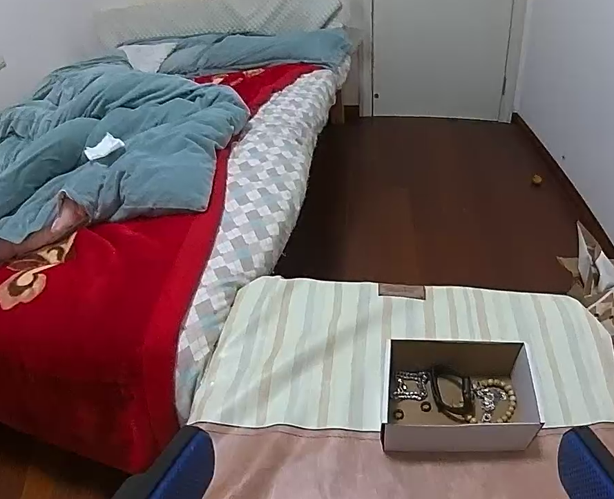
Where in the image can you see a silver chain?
(411, 385)

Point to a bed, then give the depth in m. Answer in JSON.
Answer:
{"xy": [35, 313], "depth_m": 0.637}

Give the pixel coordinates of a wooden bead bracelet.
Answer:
(508, 399)

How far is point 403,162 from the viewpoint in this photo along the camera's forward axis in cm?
200.0

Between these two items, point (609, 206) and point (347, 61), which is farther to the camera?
point (347, 61)

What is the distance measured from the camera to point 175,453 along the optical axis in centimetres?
9.6

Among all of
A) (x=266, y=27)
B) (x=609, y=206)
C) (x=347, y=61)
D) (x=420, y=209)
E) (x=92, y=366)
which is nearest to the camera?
(x=92, y=366)

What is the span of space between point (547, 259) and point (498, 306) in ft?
3.080

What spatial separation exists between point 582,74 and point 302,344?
168.8cm

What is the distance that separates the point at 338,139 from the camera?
2.266m

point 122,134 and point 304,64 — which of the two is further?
point 304,64

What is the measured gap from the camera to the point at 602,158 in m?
1.331

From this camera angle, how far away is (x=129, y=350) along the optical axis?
1.860 feet

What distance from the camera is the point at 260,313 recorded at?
0.654m

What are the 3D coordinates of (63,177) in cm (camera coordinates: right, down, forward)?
(-59.6, -18.9, 89.7)

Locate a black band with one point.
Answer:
(453, 389)

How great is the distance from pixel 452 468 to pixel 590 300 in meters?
0.725

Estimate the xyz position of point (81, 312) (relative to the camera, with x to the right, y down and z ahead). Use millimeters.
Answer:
(-374, 88, 621)

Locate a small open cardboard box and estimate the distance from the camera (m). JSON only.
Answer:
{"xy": [460, 437], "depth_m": 0.412}

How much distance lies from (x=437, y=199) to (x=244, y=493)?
151.6 cm

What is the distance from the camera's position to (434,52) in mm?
2207

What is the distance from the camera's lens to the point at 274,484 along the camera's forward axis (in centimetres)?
43.4
